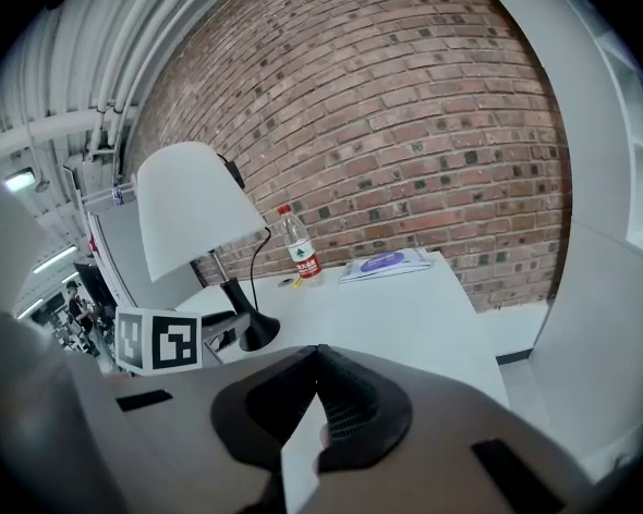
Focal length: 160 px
**Compute the depth of the point at [259, 291] in camera coordinates. Answer in centimeters. No need to be exact. Leave out the unit.**
55

**From the camera, how far is the point at [402, 133]? Answer in centimeters. No need to be exact. Leave out the unit.**
41

**Judging by depth only, is the point at [337, 304] nearer to the viewer than the point at [178, 297]?**
yes

**The point at [367, 124] is how far from the camera? Answer in centimeters. No need to be exact. Leave out the unit.**
44

**closer one? the point at [249, 323] / the point at [323, 239]**
point at [249, 323]

**Any idea how far the point at [402, 133] is from the point at [367, 124]? Answer in centimeters. No need to be exact. Leave out the unit.**
11

